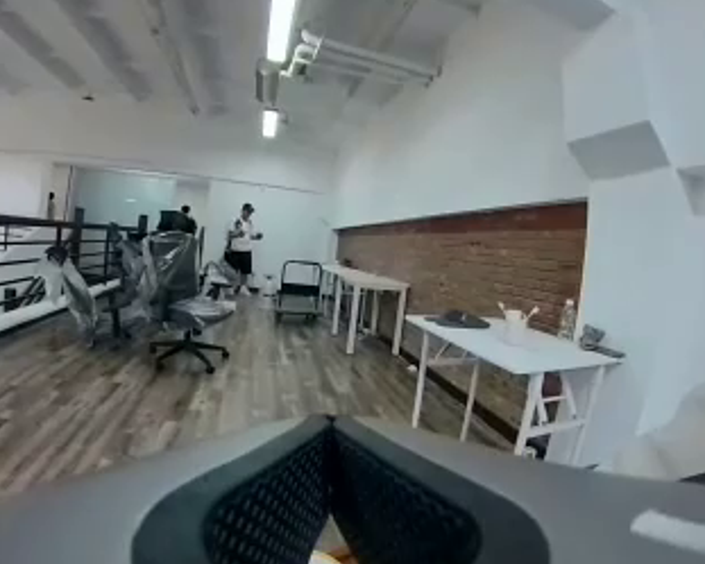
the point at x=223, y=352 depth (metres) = 2.8
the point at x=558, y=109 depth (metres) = 1.6
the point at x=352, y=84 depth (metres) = 3.8
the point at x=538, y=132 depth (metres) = 1.7
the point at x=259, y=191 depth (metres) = 5.3
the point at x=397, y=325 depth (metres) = 3.6
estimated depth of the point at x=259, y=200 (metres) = 5.3
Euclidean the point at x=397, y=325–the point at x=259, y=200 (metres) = 3.2
